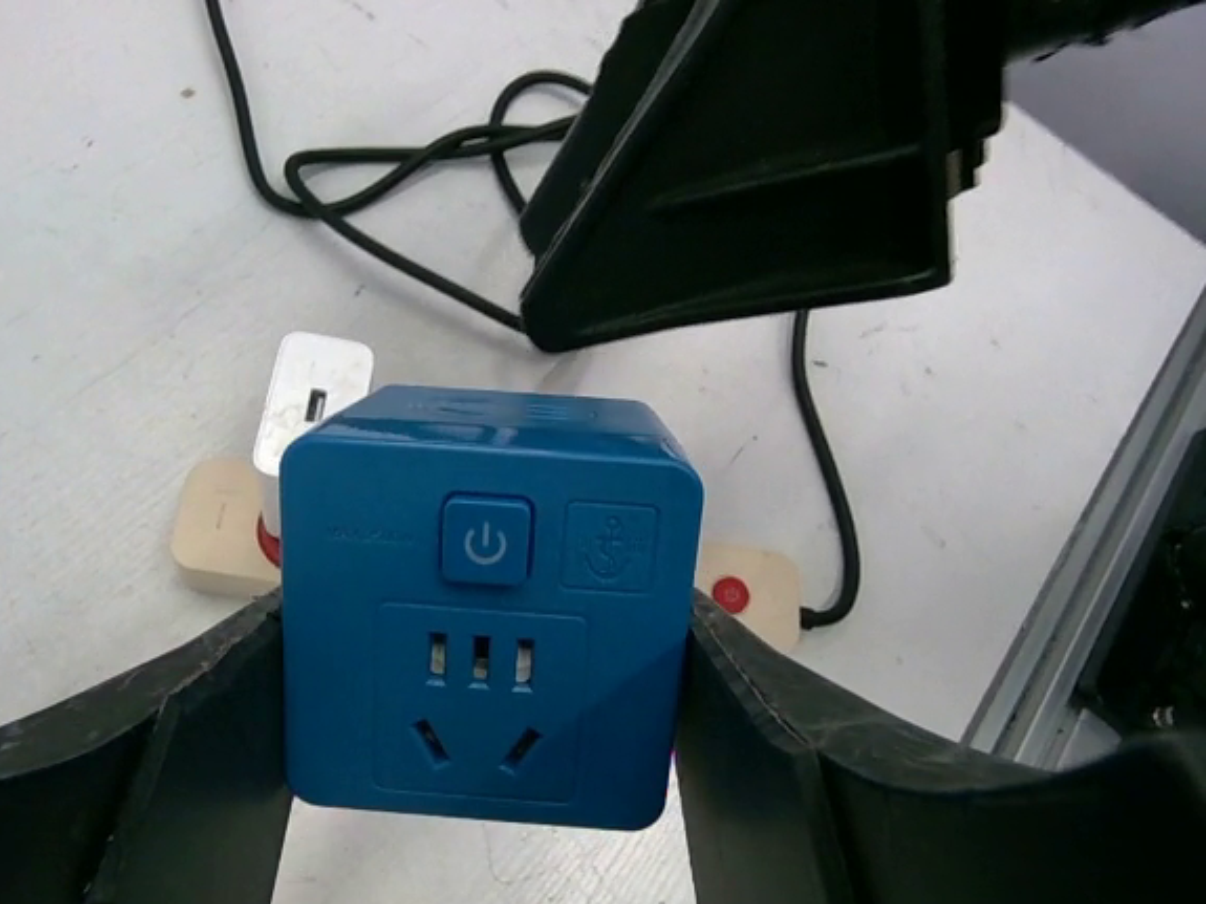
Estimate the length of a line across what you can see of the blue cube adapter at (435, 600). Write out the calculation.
Physical size ≈ 5.7 cm
Opposite edges: (282, 588), (686, 620)
Size in the image = √((686 - 282)² + (620 - 588)²) = 405 px
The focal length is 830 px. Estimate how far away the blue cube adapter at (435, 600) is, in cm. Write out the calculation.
Depth = focal length × physical size / size in the image = 830 × 5.7 / 405 = 11.7 cm
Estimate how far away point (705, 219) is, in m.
0.155
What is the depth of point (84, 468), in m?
0.333
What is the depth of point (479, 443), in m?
0.113
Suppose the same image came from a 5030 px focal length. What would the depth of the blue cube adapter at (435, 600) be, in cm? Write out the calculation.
Depth = focal length × physical size / size in the image = 5030 × 5.7 / 405 = 70.8 cm
